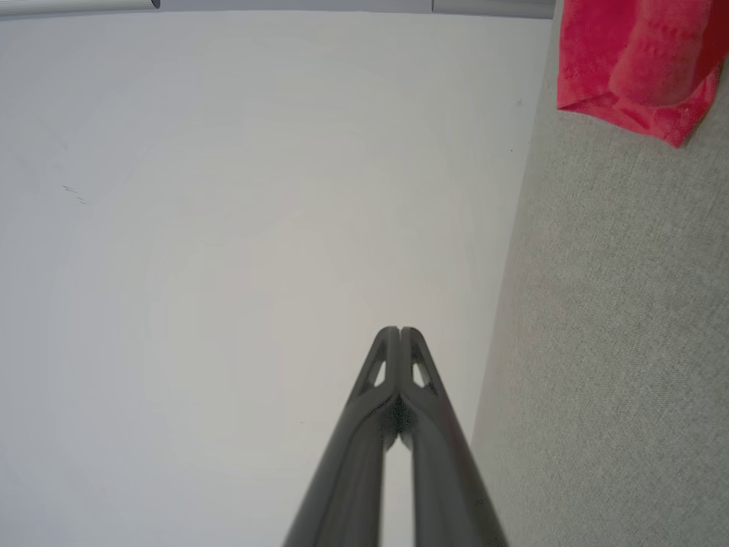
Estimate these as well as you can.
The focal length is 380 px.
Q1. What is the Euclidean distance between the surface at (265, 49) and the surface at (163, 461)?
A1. About 76.2 cm

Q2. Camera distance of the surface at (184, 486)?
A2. About 78.1 cm

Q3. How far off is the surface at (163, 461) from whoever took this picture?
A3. About 76.0 cm

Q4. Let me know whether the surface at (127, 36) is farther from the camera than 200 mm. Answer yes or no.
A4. Yes

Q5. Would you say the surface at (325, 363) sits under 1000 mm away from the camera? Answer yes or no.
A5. Yes

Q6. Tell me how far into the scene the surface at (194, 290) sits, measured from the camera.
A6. About 63.6 cm

